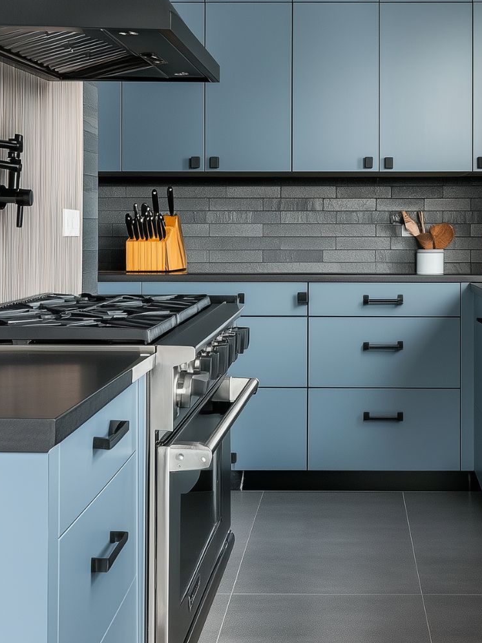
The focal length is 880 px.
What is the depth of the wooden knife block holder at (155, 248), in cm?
392.6
